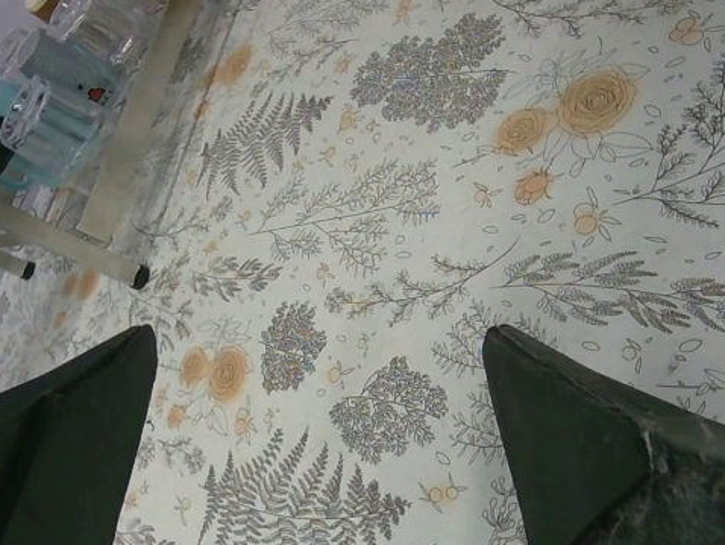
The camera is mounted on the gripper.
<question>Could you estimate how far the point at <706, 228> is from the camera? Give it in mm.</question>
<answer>266 mm</answer>
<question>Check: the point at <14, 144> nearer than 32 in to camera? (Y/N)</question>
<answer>Y</answer>
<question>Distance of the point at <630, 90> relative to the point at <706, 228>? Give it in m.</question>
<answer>0.088 m</answer>
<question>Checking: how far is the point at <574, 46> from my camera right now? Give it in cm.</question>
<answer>34.1 cm</answer>
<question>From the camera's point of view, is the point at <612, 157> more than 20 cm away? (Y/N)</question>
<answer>Y</answer>
